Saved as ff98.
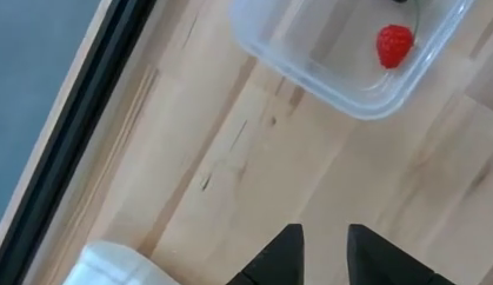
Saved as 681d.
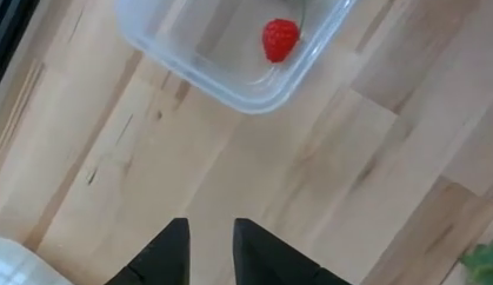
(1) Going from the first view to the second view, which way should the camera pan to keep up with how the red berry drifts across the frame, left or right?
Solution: left
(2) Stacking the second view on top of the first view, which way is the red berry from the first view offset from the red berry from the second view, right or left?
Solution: right
